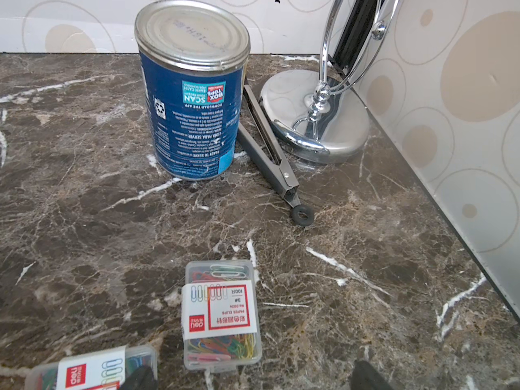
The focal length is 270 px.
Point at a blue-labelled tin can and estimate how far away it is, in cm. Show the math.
Pixel: (191, 37)
Opposite edges: (146, 96), (243, 79)
Size in the image = sqrt((243 - 146)^2 + (96 - 79)^2) = 98 px
True size: about 7.6 cm
Depth = focal length * true size / size in the image = 270 * 7.6 / 98 = 20.9 cm
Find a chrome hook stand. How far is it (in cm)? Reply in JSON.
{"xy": [318, 116], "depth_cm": 32.9}
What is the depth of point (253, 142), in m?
0.286
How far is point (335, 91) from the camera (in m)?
0.319
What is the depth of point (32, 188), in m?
0.235
